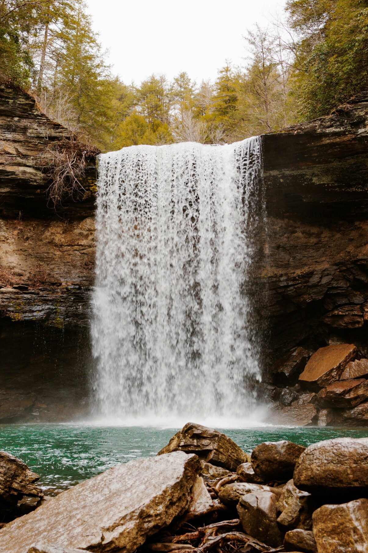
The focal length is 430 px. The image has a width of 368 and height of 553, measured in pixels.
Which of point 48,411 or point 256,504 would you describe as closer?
point 256,504

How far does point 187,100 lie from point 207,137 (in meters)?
6.59

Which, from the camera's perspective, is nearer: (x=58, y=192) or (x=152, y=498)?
(x=152, y=498)

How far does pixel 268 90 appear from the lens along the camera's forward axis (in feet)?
92.8

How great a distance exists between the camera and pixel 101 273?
1615cm

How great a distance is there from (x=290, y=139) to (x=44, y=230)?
9631 millimetres

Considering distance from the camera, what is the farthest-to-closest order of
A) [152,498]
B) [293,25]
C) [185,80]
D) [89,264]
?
[185,80] → [293,25] → [89,264] → [152,498]

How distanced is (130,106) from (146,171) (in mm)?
22696

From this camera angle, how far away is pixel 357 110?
45.9ft

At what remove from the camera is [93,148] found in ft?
54.7

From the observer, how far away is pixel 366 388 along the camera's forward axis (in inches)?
522

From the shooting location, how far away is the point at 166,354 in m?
14.9

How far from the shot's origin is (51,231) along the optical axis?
17.0 m

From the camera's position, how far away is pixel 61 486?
5.68 metres

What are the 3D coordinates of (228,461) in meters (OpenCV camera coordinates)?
(0.57, 2.37, 5.48)

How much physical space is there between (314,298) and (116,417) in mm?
8100

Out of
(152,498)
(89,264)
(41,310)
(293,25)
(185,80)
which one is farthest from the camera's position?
(185,80)

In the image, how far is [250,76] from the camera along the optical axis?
29.4m

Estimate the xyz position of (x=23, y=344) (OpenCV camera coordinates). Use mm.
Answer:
(-5283, 2233, 14115)

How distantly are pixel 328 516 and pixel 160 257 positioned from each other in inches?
520

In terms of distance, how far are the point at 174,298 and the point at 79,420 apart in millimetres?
5257

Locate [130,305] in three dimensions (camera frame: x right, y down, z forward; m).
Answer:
(-1.93, 1.06, 15.42)
